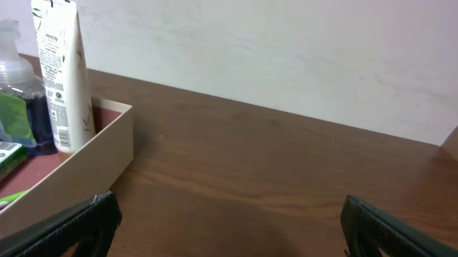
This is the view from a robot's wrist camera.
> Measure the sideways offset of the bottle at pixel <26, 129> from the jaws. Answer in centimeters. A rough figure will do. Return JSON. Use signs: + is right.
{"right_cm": -26}
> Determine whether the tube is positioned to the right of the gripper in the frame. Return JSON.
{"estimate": false}
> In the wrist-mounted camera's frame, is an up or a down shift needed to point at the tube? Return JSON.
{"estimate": "up"}
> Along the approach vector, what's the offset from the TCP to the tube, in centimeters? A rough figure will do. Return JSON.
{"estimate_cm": 18}
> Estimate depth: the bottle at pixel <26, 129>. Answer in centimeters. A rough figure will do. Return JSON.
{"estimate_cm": 30}
